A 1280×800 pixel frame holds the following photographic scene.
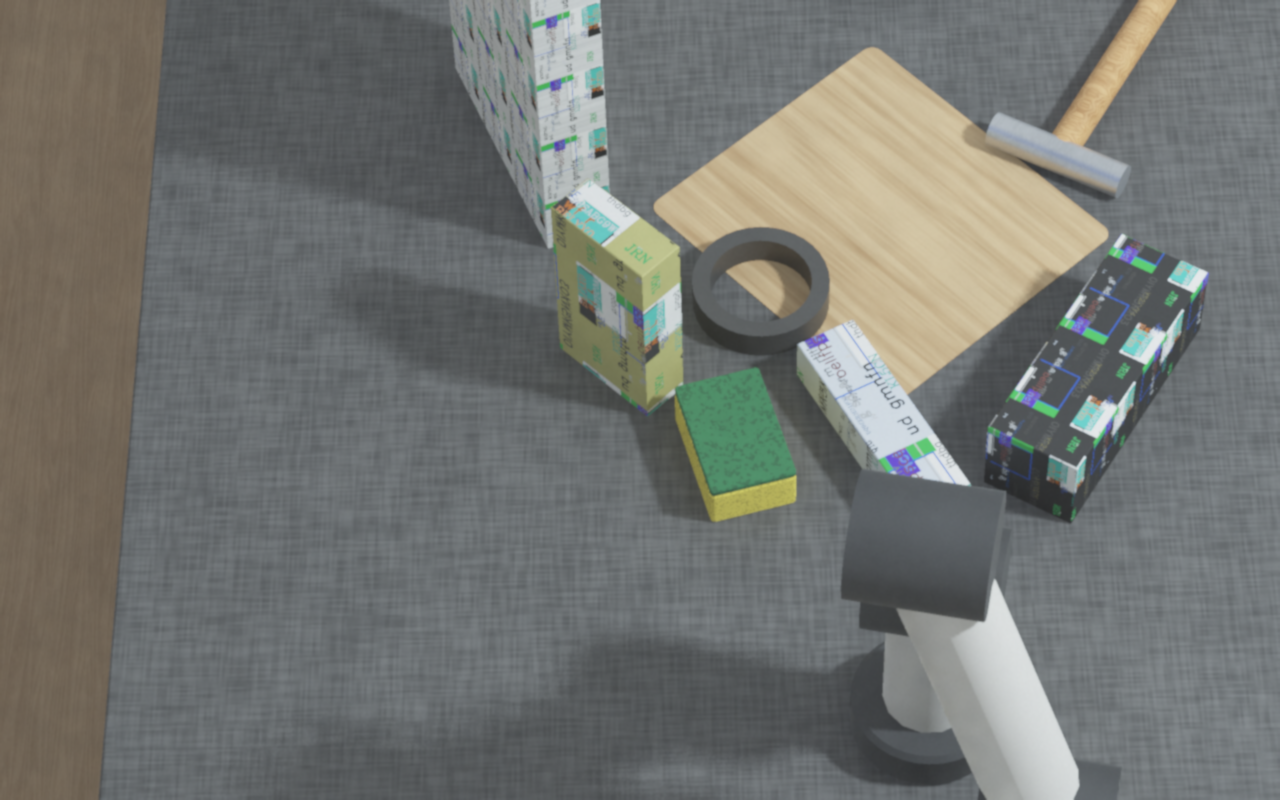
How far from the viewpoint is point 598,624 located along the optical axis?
2765mm

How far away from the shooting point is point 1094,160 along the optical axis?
2964 mm

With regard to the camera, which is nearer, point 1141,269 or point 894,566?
point 894,566

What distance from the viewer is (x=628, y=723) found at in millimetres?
2717

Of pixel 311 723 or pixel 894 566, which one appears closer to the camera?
pixel 894 566

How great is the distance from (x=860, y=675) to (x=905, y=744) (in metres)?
0.062

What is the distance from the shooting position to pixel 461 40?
3.011m

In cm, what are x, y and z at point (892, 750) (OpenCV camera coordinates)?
(17.1, 23.8, 266.0)

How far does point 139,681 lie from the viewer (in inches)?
108.14

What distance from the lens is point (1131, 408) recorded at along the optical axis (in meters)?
2.815

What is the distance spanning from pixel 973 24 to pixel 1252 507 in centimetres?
49.5

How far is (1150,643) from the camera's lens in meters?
2.744

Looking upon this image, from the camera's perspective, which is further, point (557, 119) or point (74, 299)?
point (74, 299)

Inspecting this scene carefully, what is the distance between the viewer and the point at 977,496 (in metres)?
2.369

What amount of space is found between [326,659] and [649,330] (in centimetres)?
32.7

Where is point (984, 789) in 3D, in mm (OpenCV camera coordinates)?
(222, 251, 2525)

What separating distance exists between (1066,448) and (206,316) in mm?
656
